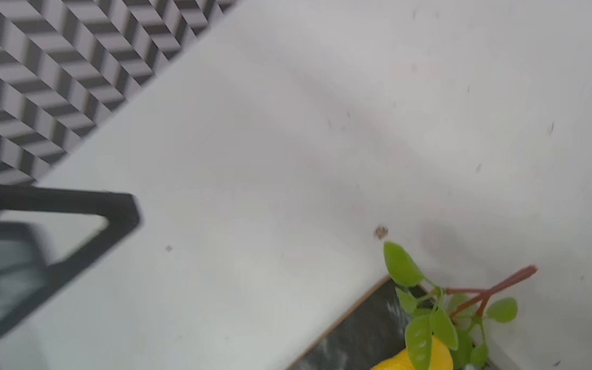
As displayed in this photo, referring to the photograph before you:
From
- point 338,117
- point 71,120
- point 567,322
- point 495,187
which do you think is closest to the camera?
point 567,322

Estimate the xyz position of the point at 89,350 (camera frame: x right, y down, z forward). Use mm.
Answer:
(-174, 131, 308)

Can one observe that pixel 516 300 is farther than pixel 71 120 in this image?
No

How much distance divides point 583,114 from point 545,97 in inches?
1.16

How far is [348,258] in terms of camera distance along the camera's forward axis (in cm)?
28.4

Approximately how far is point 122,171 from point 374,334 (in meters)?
0.29

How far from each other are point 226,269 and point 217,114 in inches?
6.11

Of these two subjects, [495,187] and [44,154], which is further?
[44,154]

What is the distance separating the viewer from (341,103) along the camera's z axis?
0.34 metres

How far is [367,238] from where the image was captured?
286 mm

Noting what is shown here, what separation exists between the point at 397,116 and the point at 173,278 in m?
0.24

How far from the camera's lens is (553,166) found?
27.2 centimetres

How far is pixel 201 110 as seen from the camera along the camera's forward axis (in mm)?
385

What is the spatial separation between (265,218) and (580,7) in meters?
0.34

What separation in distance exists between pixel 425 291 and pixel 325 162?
0.425 feet

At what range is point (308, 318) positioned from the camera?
274 millimetres

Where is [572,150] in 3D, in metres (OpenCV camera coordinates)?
(0.212, -0.025, 0.274)

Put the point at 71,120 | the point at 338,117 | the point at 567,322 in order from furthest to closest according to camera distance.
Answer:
1. the point at 71,120
2. the point at 338,117
3. the point at 567,322

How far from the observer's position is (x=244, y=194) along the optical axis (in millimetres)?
331

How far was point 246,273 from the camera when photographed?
0.30 metres

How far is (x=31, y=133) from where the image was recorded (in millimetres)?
418

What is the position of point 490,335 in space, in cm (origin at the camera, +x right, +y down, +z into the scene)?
(12.8, 9.3, 23.8)

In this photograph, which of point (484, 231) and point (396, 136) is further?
point (396, 136)
